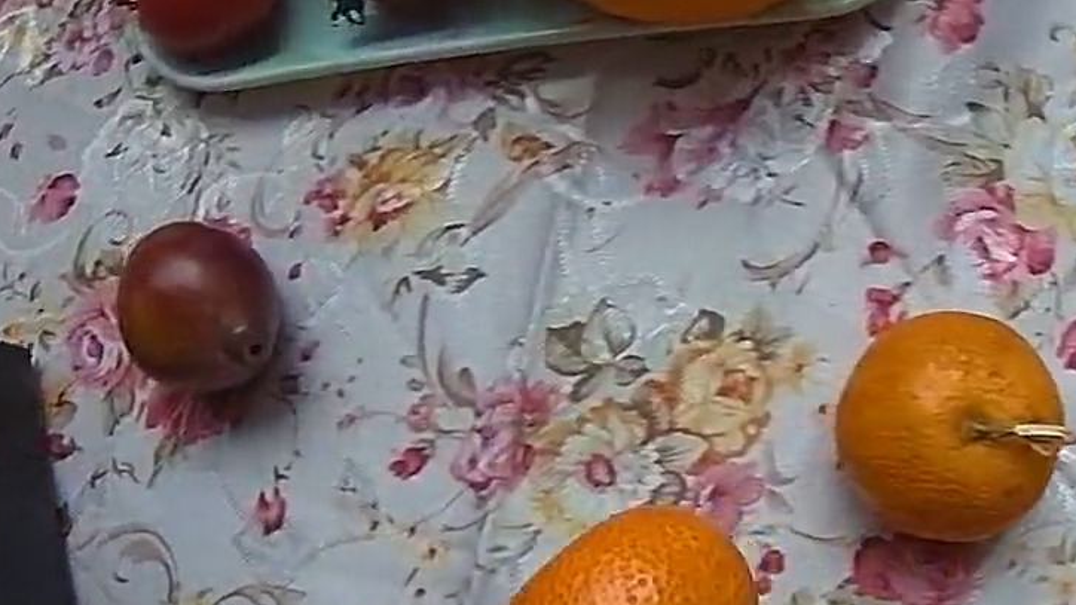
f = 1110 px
Which way should the gripper drift, left or right, to bump into the dark plum? Answer in JSON.
Answer: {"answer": "left"}
If the camera photo were rotated 360 degrees, which side of the dark plum would the stemmed mandarin at x=948, y=431 appear on: right or left? Answer in JSON.
Answer: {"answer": "right"}
Is the box at x=12, y=535 closer to the left or right edge of the photo? Answer in JSON.
Answer: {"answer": "left"}
